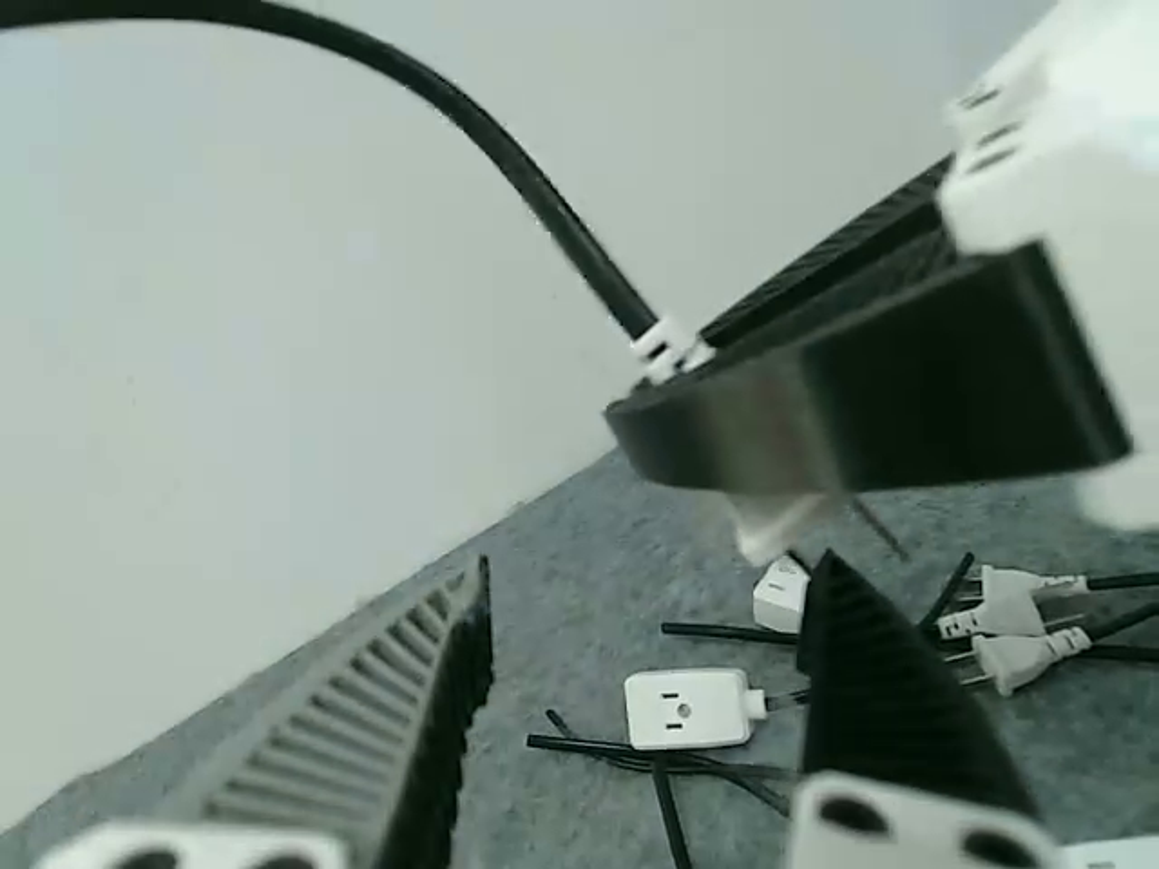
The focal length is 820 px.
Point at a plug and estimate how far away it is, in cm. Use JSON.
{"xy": [707, 706], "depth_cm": 33.0}
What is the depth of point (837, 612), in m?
0.107
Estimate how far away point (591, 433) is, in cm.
59.4
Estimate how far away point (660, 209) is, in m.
0.581
